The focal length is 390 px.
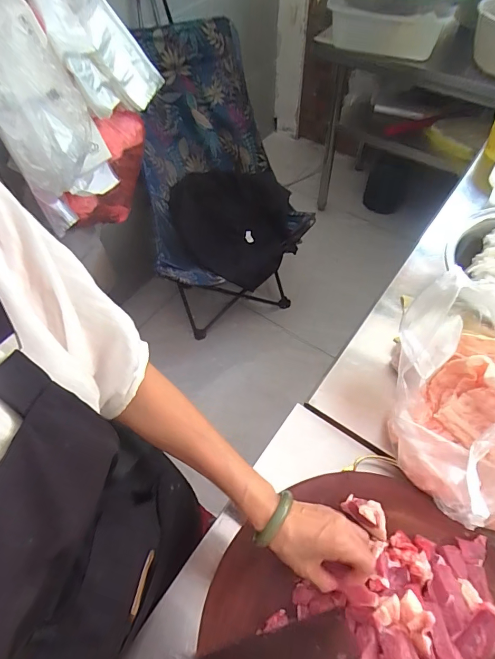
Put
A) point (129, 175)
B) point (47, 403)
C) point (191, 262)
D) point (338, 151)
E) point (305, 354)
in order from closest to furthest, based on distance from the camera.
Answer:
point (47, 403), point (129, 175), point (191, 262), point (305, 354), point (338, 151)

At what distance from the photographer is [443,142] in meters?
1.582

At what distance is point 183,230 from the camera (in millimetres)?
1486

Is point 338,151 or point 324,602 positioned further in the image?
point 338,151

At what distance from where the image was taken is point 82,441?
254 millimetres

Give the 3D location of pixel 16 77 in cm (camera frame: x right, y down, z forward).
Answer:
(-48.7, -53.3, 81.8)

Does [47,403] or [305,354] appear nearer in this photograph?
[47,403]

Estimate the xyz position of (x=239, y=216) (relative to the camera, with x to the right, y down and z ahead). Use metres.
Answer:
(-0.030, -0.446, 1.536)

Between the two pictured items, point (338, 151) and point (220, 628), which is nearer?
point (220, 628)

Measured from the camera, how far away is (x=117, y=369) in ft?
1.138

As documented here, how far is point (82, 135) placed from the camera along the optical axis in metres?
0.925

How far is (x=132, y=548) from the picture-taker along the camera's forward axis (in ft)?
1.267

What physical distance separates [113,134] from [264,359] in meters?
1.007

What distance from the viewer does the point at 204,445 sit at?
0.413 meters

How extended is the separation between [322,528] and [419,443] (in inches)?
5.60

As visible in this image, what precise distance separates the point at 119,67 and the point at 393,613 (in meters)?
1.301

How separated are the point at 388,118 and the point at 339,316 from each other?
899mm

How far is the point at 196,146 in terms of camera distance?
149.2 centimetres

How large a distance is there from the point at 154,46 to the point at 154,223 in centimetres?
58.6

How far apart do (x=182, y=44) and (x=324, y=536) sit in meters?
1.500

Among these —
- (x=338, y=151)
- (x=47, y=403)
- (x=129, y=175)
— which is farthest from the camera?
(x=338, y=151)

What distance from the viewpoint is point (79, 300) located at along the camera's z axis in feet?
1.032

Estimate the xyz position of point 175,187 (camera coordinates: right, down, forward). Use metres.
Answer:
(-0.279, -0.552, 1.504)
